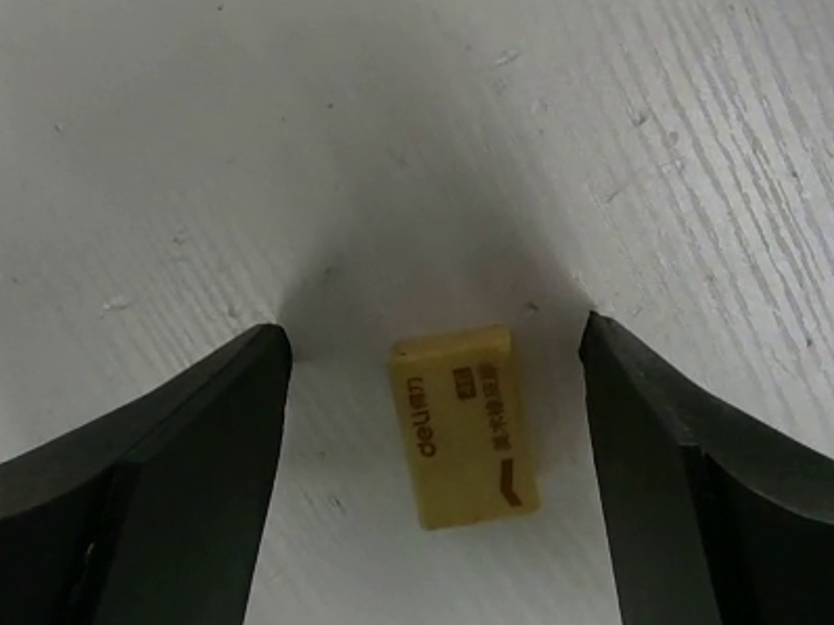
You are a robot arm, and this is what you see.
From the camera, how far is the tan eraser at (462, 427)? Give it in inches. 5.6
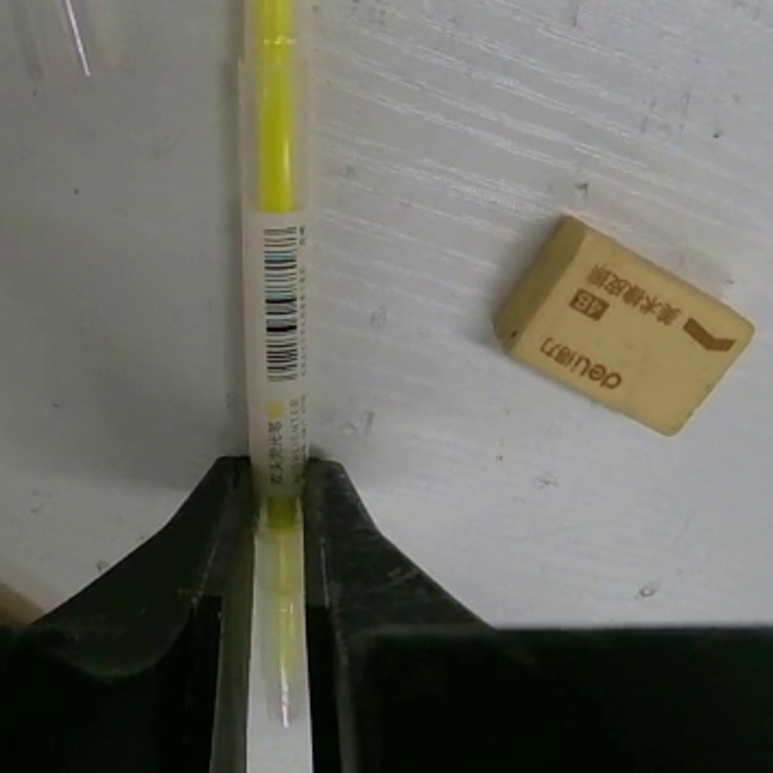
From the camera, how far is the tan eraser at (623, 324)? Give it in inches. 5.0
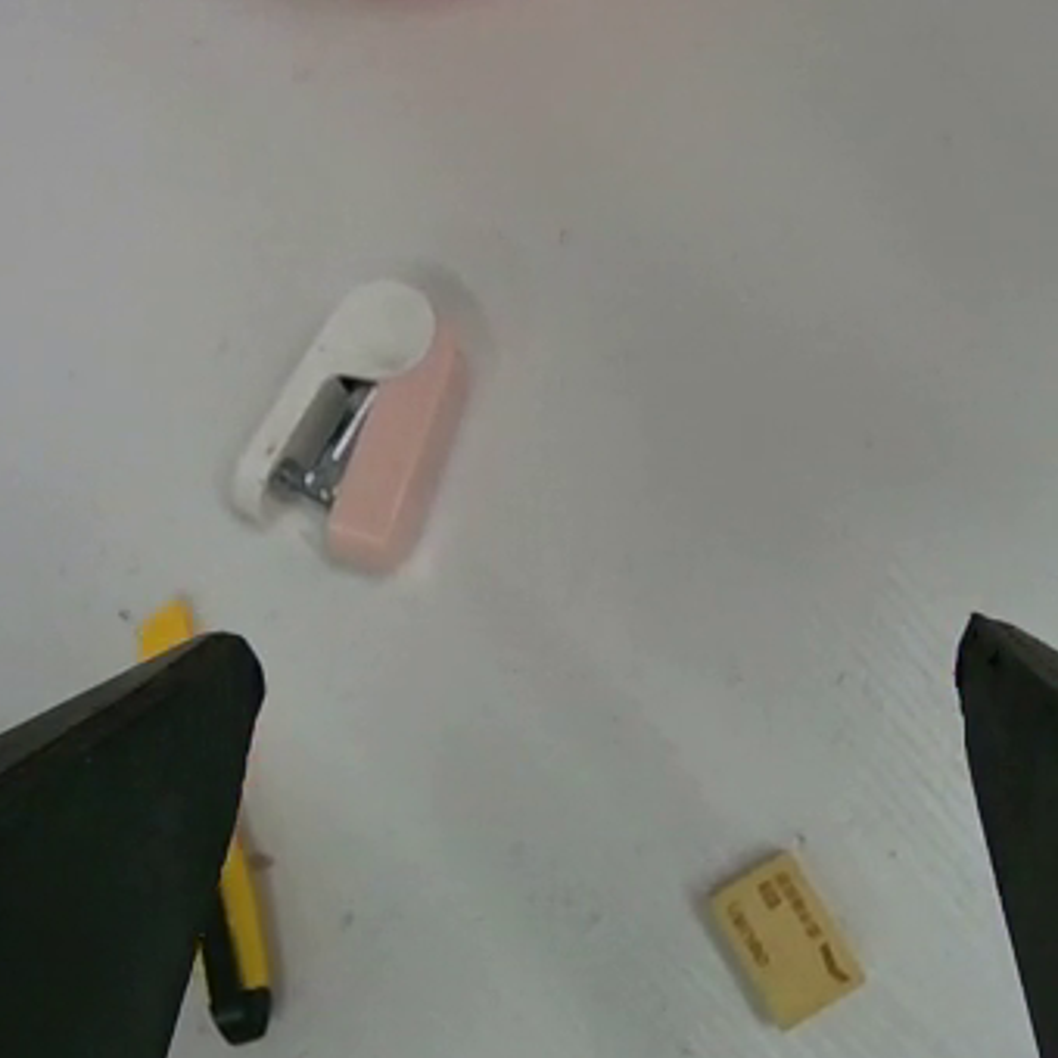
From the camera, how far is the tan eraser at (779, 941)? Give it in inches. 10.6
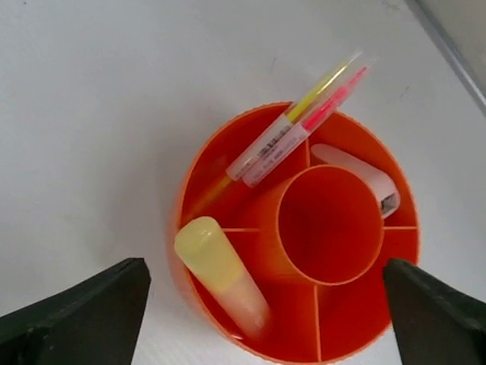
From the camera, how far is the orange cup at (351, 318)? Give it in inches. 10.8
